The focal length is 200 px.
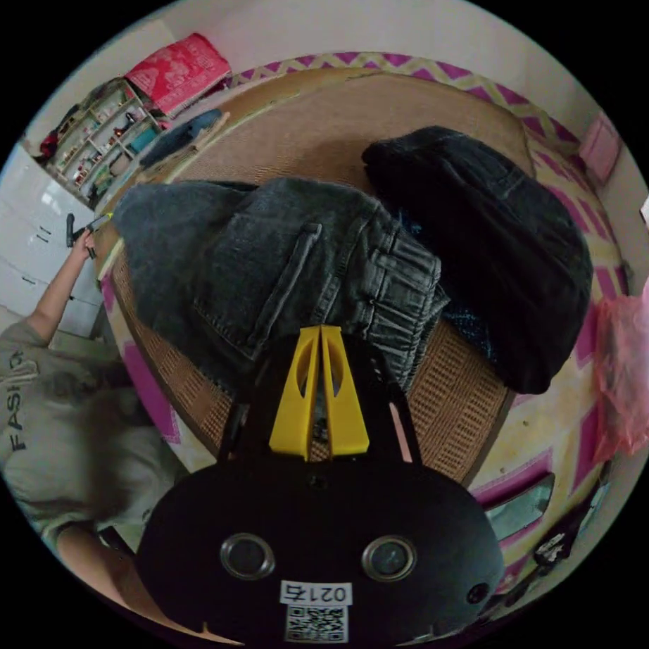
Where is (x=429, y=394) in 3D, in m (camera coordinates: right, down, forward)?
(0.144, 0.096, 0.241)

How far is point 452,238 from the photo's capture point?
0.738 ft

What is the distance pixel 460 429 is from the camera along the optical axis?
0.22m

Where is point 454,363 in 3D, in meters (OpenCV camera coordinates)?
(0.186, 0.055, 0.247)

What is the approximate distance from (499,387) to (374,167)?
414mm

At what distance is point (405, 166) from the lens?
0.799 feet

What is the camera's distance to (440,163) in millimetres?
212

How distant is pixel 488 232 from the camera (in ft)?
0.63

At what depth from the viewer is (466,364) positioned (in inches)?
9.56

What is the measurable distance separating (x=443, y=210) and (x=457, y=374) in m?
0.23

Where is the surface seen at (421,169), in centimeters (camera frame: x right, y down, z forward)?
(14.9, -23.7, 23.0)

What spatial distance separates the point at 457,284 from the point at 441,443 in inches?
8.77

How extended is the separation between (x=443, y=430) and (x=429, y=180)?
1.182 ft

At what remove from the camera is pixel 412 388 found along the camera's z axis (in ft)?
0.81

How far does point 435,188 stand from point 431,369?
10.33 inches

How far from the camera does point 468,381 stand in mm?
236

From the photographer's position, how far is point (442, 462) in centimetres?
21.0

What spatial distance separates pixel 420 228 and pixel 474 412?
0.920 ft
